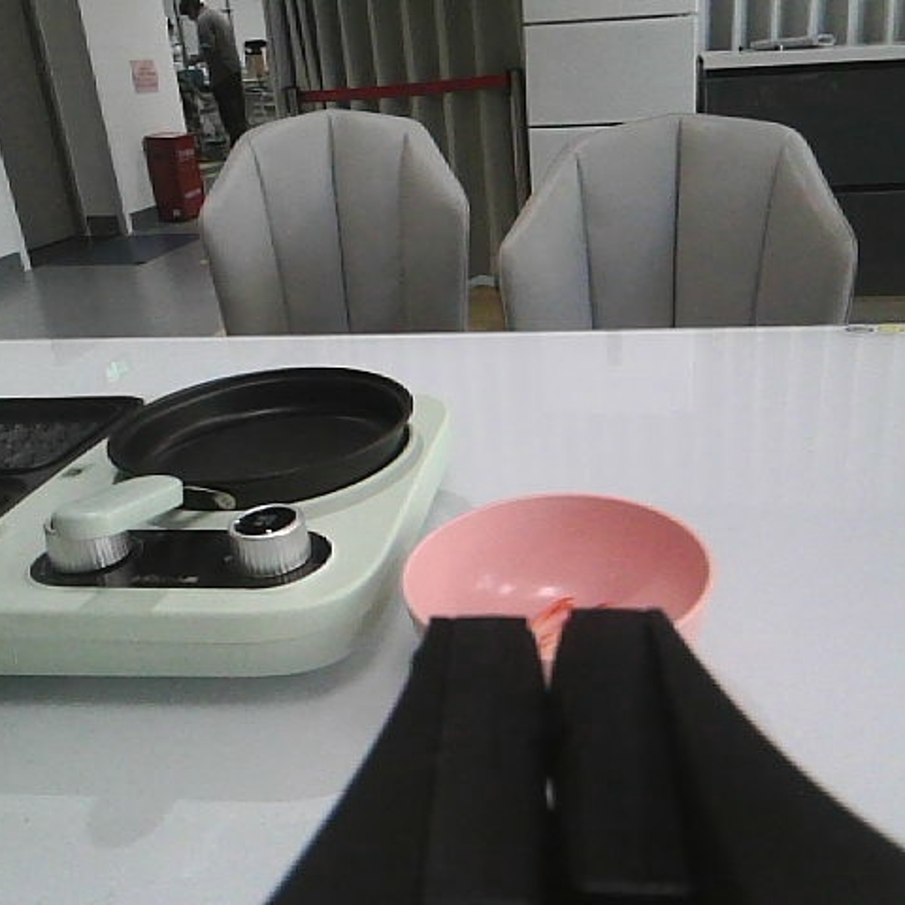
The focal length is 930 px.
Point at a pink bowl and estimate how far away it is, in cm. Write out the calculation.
Location: (513, 557)
Opposite edges: (410, 557), (712, 570)
Size in pixels = √((712 − 410)² + (570 − 557)²) = 302 px
True size ≈ 13.0 cm
Distance = focal length × true size / size in pixels = 930 × 13.0 / 302 = 40.0 cm
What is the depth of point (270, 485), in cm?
45.4
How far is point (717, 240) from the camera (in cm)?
131.2
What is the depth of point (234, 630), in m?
0.382
